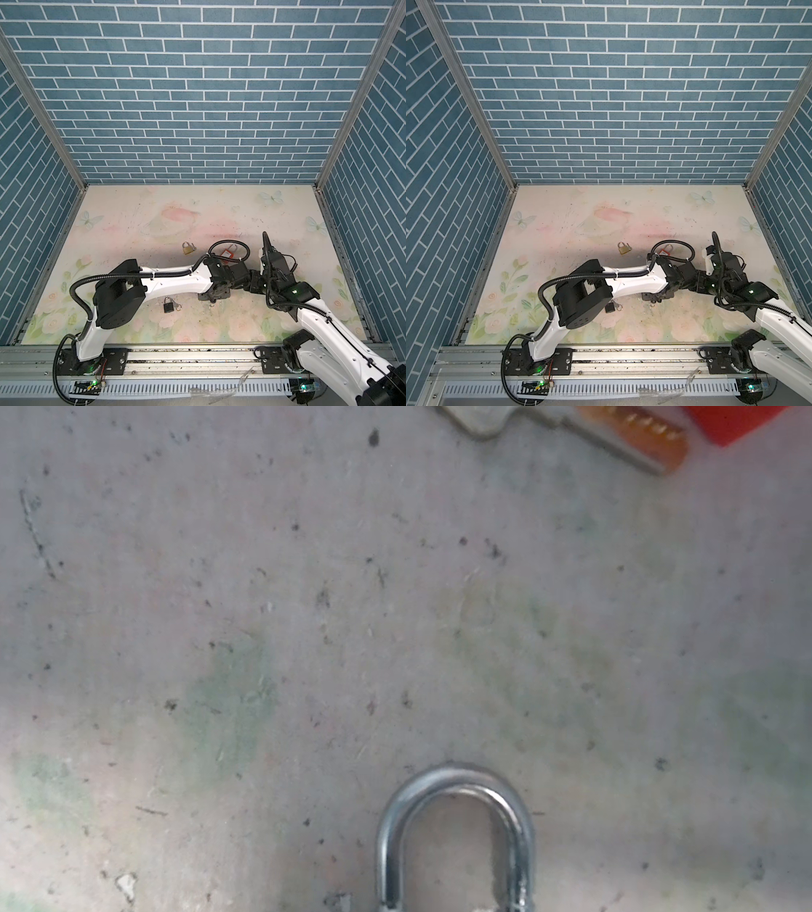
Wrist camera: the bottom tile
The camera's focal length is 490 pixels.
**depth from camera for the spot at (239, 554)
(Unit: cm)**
9.7 cm

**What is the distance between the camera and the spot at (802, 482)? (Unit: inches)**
4.3 in

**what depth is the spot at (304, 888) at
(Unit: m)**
0.095 m

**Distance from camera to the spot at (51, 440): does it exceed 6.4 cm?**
yes

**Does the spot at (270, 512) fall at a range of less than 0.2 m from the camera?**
yes

